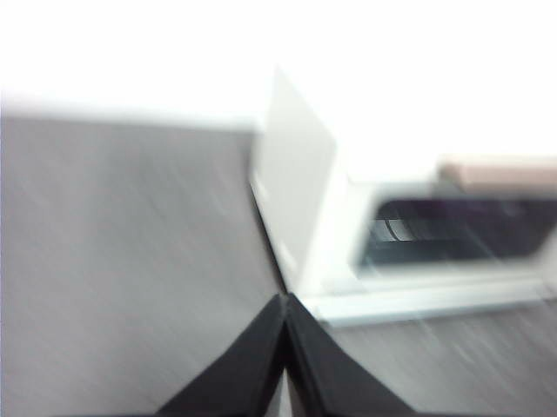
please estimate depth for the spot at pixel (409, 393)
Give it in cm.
about 34.8 cm

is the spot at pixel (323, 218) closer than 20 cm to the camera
no

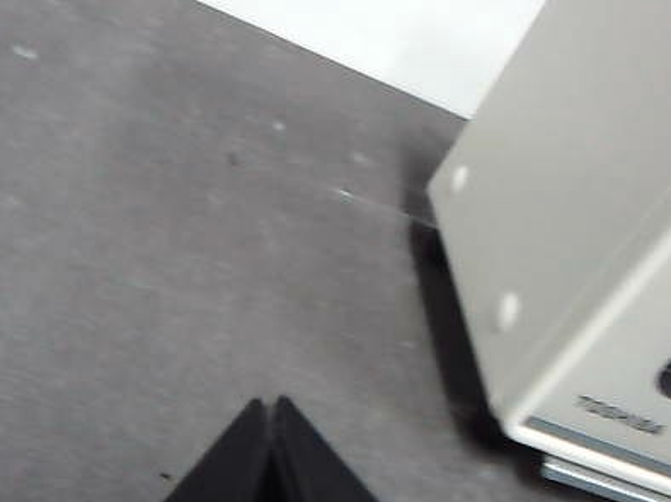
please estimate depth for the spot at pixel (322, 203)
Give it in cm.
about 48.1 cm

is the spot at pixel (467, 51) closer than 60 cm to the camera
no

